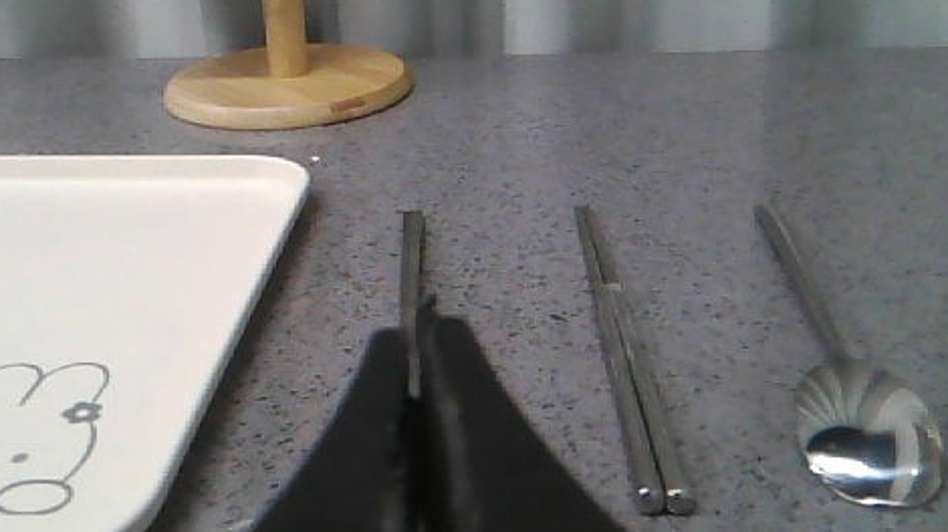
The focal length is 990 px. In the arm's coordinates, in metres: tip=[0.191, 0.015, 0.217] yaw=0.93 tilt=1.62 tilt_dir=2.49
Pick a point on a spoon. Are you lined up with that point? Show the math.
Spoon: at (868, 432)
Spot straight below the gripper: below the image
Gap right in the image ~ 0.118 m
Gap up in the image ~ 0.140 m
Image right, in the arm's axes = (cos(yaw), sin(yaw)) = (cos(0.93), sin(0.93)) = (0.598, 0.802)
Image up, in the arm's axes = (-sin(yaw), cos(yaw)) = (-0.802, 0.598)
Move = gap right * image right + gap up * image up = 0.118 * (0.598, 0.802) + 0.140 * (-0.802, 0.598) = (-0.042, 0.178) m
New position = tip + move = (0.191, 0.015) + (-0.042, 0.178) = (0.149, 0.193) m
Length of the move = sqrt((-0.042)**2 + 0.178**2) = 0.183 m
Lined up (within 0.02 m)? 0.183 >= 0.02, so no
